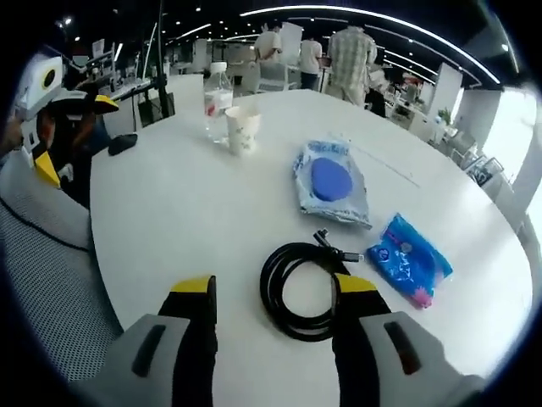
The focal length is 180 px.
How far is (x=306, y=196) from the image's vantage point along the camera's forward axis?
25.8cm

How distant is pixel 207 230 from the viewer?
21.5 centimetres

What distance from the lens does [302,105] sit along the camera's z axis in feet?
2.102

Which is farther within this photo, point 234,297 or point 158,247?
point 158,247

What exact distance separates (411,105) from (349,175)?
298.8cm

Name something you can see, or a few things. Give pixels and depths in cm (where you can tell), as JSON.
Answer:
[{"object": "checked shirt", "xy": [351, 55], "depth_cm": 122.1}, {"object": "grey mesh chair", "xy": [42, 280]}, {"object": "curved ceiling light strip", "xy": [373, 13]}, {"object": "cable", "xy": [303, 287]}]

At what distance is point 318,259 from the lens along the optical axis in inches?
7.60

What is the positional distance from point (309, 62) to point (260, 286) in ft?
10.362

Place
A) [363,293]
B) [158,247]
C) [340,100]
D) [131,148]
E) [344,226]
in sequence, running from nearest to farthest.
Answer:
1. [363,293]
2. [158,247]
3. [344,226]
4. [131,148]
5. [340,100]

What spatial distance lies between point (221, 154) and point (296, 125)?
24.9 centimetres

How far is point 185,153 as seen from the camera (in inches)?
13.25

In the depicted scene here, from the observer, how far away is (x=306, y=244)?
199 millimetres

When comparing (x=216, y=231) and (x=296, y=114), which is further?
(x=296, y=114)

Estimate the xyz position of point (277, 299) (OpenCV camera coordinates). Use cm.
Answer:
(0.4, 9.5, 15.3)

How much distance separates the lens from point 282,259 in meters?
0.185

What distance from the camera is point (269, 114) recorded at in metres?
0.522

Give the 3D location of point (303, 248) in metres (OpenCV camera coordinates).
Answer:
(0.034, 0.054, 0.196)

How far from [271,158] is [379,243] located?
242 millimetres
